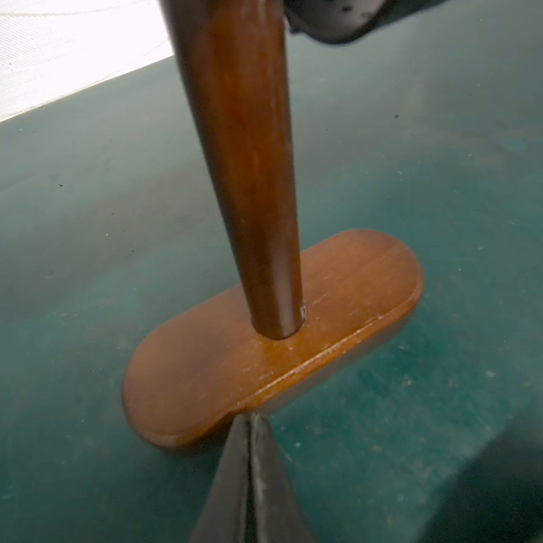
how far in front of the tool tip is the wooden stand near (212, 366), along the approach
18 mm

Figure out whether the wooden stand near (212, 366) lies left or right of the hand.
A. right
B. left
B.

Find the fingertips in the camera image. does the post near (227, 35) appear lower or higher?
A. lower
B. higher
B.

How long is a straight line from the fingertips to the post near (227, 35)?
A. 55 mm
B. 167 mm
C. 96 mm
C.

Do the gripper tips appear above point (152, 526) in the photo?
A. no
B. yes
B.

